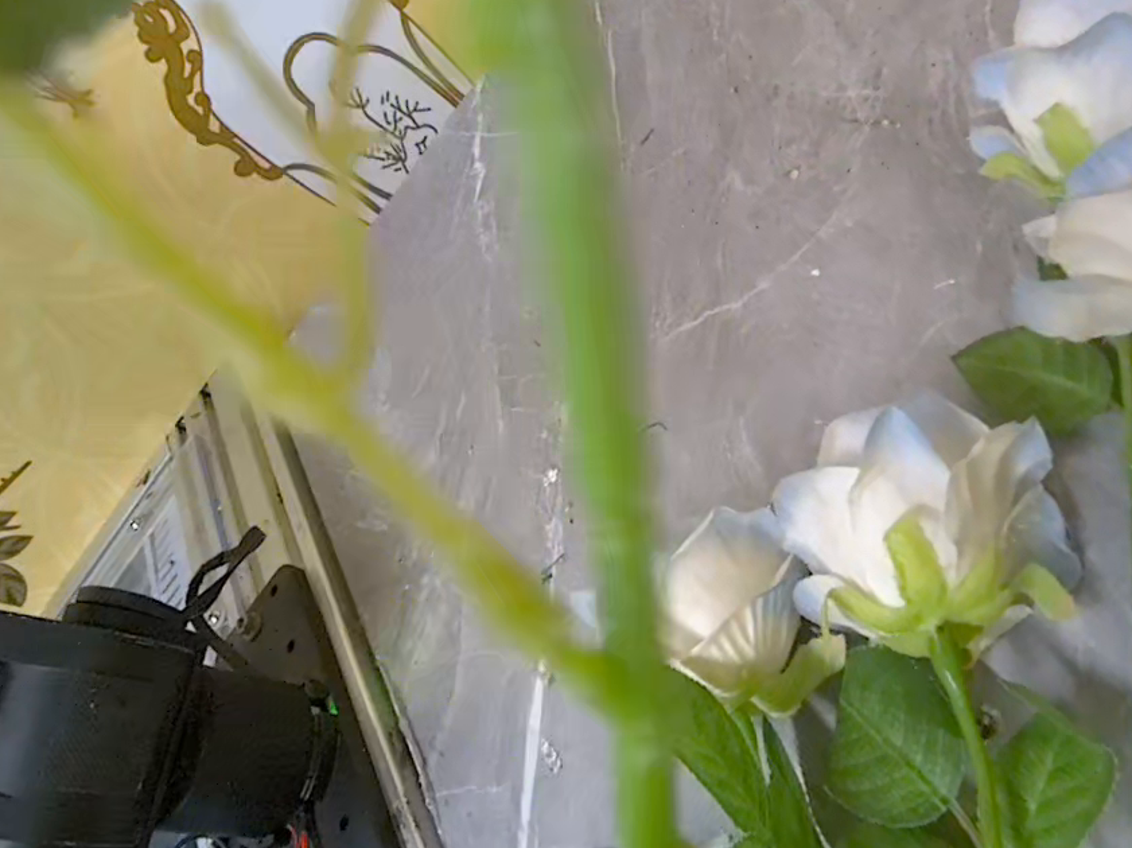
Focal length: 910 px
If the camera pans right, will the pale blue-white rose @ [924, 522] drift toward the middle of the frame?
yes
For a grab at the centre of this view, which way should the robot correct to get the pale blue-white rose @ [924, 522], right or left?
right
